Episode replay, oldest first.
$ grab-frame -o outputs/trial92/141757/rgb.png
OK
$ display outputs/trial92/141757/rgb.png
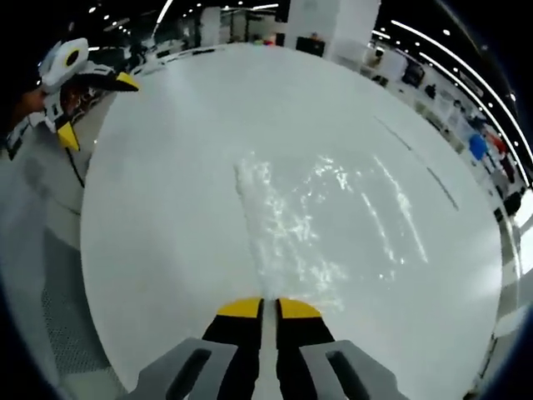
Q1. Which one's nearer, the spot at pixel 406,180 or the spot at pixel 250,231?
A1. the spot at pixel 250,231

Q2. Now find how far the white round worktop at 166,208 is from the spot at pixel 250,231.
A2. ~0.09 meters

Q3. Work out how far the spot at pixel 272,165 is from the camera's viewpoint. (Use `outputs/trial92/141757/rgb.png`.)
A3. ~0.19 meters

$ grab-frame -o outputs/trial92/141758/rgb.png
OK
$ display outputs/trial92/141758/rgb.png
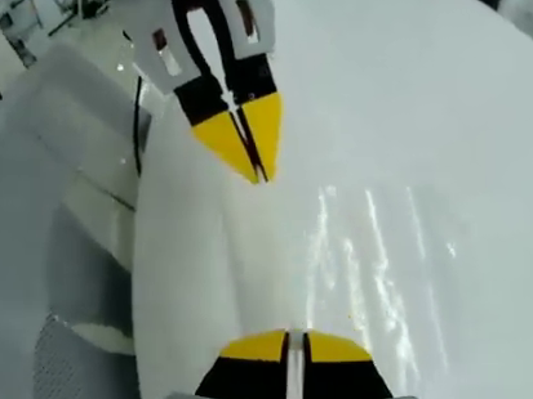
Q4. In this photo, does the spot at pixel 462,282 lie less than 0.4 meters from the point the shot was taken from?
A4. yes

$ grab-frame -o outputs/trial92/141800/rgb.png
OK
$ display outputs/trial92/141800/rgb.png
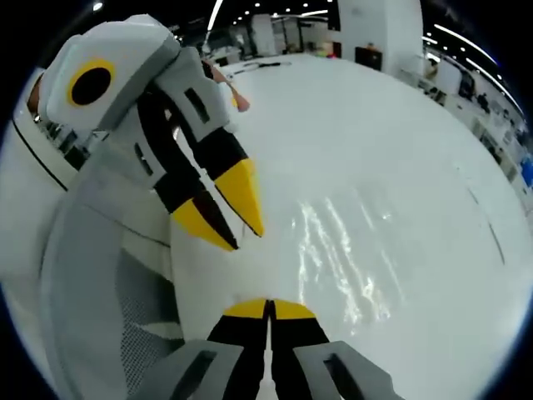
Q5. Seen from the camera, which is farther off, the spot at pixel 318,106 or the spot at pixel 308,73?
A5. the spot at pixel 308,73

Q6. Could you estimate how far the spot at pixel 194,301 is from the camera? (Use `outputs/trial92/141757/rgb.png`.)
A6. ~0.11 meters

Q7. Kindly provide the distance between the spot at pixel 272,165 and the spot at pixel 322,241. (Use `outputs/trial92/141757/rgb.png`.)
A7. ~0.10 meters

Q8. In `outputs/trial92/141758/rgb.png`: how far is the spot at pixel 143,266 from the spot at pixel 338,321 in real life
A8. ~0.16 meters

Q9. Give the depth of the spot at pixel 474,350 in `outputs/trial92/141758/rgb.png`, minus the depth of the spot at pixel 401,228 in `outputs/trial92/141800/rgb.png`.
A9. -0.04 meters

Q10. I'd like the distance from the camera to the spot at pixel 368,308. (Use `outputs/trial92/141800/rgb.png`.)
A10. ~0.14 meters

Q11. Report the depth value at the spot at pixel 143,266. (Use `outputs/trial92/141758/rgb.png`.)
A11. ~0.21 meters

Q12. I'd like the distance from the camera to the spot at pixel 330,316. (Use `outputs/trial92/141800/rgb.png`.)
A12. ~0.15 meters

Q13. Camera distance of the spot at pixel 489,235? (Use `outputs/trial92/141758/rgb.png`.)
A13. ~0.20 meters

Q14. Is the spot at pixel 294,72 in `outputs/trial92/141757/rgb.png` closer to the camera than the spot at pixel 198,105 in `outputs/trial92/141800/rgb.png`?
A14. no

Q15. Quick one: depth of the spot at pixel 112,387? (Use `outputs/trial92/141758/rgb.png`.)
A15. ~0.16 meters

